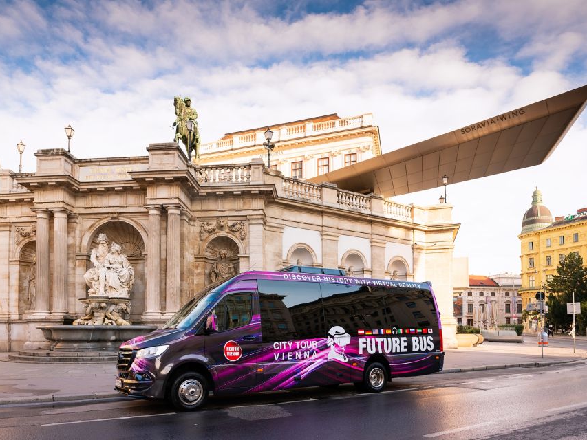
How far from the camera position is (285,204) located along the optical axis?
81.9 ft

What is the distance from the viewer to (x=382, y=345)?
1307 cm

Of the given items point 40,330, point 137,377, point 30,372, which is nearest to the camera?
point 137,377

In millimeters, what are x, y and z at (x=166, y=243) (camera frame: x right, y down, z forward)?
(-5299, 959, 22158)

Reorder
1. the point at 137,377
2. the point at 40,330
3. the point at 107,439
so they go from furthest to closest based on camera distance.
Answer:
the point at 40,330 → the point at 137,377 → the point at 107,439

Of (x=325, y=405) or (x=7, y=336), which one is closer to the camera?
(x=325, y=405)

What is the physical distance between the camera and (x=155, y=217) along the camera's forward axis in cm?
2181

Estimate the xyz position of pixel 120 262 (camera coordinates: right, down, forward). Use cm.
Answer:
(-709, 174, 2183)

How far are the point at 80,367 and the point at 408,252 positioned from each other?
740 inches

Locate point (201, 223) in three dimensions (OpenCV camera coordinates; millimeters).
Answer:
(-4119, 138, 23804)

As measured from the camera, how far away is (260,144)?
173 feet

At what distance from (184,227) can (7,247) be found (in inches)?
366

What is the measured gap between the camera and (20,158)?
2762 cm

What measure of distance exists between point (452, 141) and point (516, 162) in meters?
5.50

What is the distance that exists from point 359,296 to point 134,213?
13.4 m

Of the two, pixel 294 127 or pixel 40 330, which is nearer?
pixel 40 330

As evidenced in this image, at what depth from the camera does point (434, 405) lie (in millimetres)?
10513

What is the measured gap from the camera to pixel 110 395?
11555 millimetres

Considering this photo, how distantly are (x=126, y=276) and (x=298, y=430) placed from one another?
15.2 meters

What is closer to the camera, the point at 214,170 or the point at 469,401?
the point at 469,401

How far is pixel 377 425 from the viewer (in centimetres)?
860

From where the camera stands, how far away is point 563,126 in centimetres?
2687

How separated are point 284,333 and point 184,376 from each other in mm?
2409
